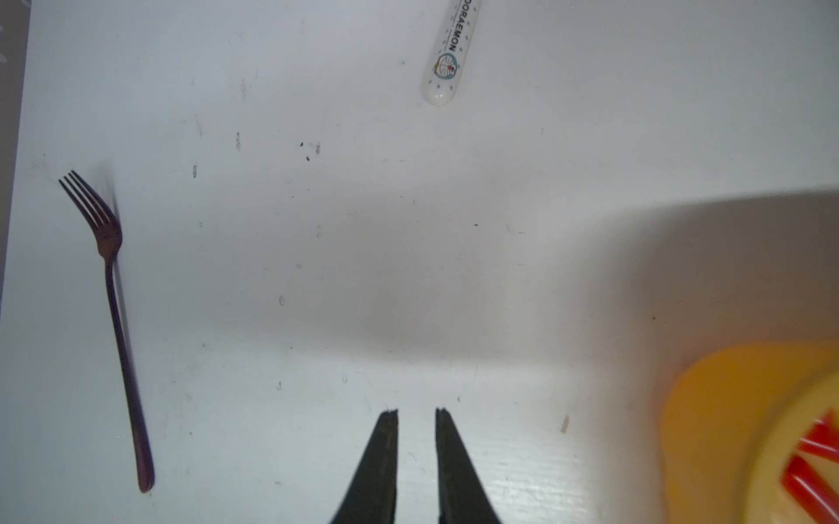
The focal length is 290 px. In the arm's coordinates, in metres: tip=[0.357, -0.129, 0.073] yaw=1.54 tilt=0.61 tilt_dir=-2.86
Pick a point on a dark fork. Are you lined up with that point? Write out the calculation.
Dark fork: at (97, 213)
Where the gripper would land, going straight down: (441, 372)
Offset right in the picture ≈ -0.264 m
Offset up in the picture ≈ 0.098 m
Picture right, in the arm's axes = (cos(yaw), sin(yaw)) = (cos(1.54), sin(1.54)) = (0.031, 1.000)
Picture up, in the arm's axes = (-sin(yaw), cos(yaw)) = (-1.000, 0.031)
Move = offset right × picture right + offset up × picture up = -0.264 × (0.031, 1.000) + 0.098 × (-1.000, 0.031) = (-0.106, -0.261) m
Goal = tip + move = (0.357, -0.129) + (-0.106, -0.261) = (0.251, -0.390) m
Length of the move = √((-0.106)² + (-0.261)²) = 0.282 m
Lined up (within 0.02 m)? 0.282 ≥ 0.02, so no
